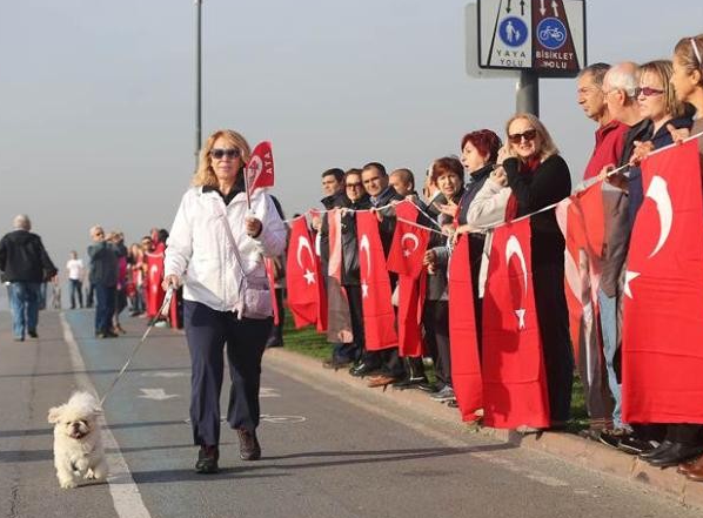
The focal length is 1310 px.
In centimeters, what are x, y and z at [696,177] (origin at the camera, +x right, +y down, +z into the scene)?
(175, -41, 664)

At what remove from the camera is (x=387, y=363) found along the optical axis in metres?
13.9

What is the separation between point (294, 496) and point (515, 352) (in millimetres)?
2255

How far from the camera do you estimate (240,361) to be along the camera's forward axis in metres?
8.71

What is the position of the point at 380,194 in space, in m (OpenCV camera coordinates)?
(0.30, -0.67, 13.52)

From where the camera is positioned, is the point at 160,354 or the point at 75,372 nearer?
the point at 75,372

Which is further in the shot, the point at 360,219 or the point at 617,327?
the point at 360,219

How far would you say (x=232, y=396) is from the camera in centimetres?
880

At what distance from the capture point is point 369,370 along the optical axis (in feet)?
45.8

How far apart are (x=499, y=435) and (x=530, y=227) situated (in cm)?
168

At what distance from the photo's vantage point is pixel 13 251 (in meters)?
23.5

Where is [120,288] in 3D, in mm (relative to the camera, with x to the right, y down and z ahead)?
(-5107, 650, 28858)

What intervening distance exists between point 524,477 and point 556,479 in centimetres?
22

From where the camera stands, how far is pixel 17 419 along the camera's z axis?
38.1ft

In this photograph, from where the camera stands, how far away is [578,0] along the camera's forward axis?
44.6 ft

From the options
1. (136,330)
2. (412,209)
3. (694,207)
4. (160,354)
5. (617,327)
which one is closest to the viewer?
(694,207)

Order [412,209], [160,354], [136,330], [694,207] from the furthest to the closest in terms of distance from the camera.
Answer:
[136,330]
[160,354]
[412,209]
[694,207]

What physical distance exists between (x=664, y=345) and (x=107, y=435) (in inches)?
203

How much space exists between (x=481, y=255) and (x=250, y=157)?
2.38 metres

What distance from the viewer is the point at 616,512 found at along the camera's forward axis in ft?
22.4

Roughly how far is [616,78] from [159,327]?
66.5 ft

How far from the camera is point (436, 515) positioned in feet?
22.6

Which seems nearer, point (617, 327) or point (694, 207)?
point (694, 207)
